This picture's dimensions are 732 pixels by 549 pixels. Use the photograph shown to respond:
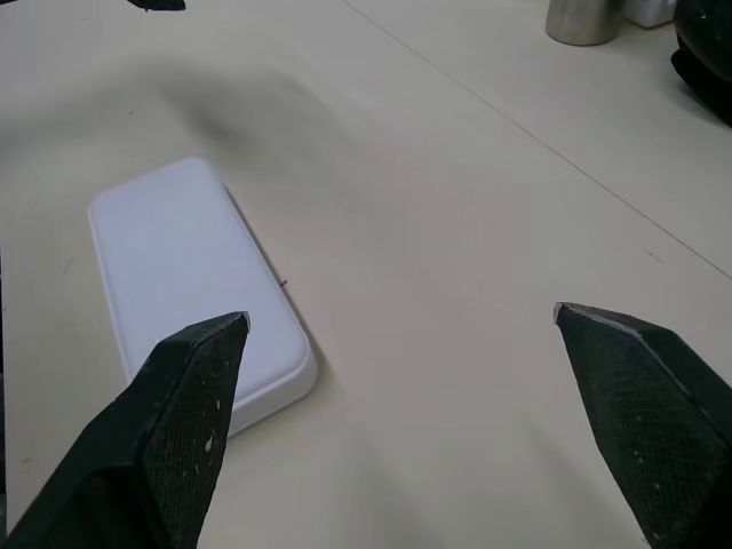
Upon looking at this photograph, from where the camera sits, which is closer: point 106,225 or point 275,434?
point 275,434

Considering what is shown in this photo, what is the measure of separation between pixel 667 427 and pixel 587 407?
2.6cm

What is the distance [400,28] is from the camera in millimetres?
507

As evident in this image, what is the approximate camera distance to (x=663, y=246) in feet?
0.94

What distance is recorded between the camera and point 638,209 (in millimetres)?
307

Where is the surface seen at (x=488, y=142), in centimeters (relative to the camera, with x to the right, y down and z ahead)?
(10.1, -10.6, 36.3)

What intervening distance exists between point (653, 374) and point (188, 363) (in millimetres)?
72

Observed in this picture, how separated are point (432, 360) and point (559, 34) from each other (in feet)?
1.28

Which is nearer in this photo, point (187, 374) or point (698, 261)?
point (187, 374)

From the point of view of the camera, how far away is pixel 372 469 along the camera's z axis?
0.693ft

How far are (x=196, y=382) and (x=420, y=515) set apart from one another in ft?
0.52

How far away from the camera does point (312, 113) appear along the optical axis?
40.1 centimetres

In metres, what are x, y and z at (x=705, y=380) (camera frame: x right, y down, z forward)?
(0.049, 0.015, 0.064)

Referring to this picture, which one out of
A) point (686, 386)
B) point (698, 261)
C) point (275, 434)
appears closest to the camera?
point (686, 386)

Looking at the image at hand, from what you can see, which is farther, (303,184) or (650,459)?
(303,184)

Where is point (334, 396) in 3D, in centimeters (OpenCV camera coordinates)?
(-1.5, 6.4, 23.7)

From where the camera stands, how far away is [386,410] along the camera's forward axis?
0.756 feet

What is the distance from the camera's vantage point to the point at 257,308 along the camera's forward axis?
0.827ft

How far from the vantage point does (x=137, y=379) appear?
0.07 m

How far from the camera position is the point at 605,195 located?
31.8cm

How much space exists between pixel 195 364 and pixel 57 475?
2.3 cm

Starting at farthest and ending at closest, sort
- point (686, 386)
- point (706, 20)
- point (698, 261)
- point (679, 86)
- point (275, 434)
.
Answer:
1. point (679, 86)
2. point (706, 20)
3. point (698, 261)
4. point (275, 434)
5. point (686, 386)
